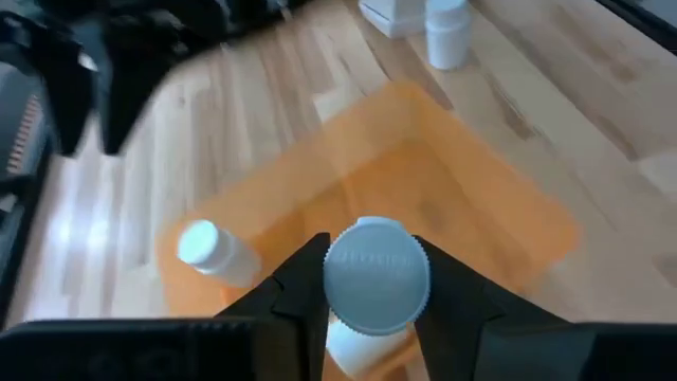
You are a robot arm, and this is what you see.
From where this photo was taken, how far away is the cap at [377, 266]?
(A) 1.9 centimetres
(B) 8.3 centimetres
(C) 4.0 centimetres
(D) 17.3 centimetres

(B) 8.3 centimetres

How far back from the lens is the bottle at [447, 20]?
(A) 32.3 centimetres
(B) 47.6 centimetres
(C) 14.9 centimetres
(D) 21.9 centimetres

(A) 32.3 centimetres

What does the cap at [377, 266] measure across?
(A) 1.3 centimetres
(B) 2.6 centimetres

(B) 2.6 centimetres

